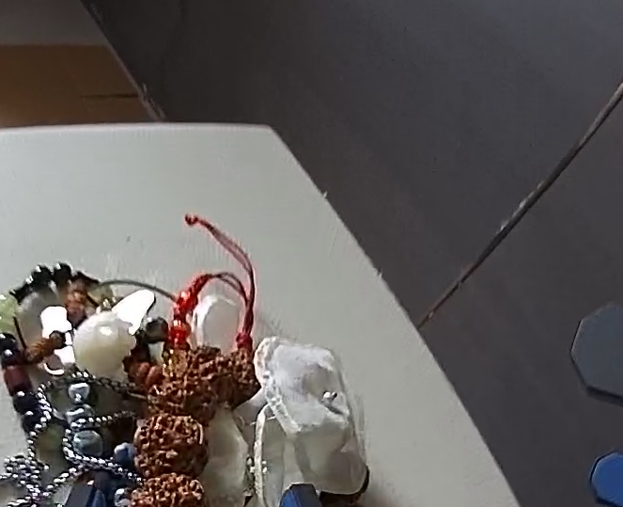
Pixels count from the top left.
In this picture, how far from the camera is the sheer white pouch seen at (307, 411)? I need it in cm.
15.0 centimeters
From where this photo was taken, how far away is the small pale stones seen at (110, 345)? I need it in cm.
14.5 centimeters
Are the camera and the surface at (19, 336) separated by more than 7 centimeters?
yep
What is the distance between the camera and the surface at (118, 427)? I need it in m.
0.149 meters
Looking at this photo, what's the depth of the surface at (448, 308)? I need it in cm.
62.9 centimeters
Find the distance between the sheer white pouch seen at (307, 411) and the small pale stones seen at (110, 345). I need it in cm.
5.6 centimeters
